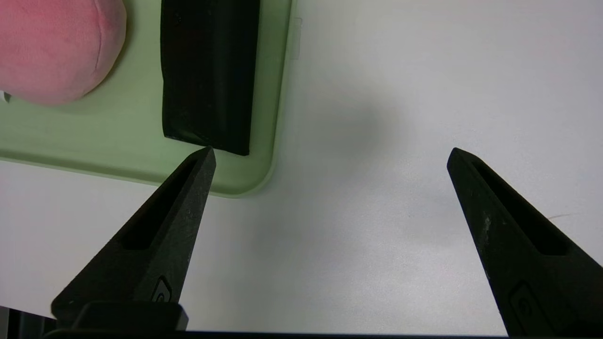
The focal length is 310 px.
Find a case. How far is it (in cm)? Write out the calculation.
Location: (207, 70)
Edge pixels: (162, 73), (254, 78)
Size in the image = sqrt((254 - 162)^2 + (78 - 73)^2) = 92 px
Physical size: about 6.5 cm
Distance from the camera = focal length * physical size / size in the image = 310 * 6.5 / 92 = 21.9 cm
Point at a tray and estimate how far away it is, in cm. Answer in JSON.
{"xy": [142, 151], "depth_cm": 25.1}
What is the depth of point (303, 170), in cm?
23.4
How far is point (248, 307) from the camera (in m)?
0.249
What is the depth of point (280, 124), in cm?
23.2
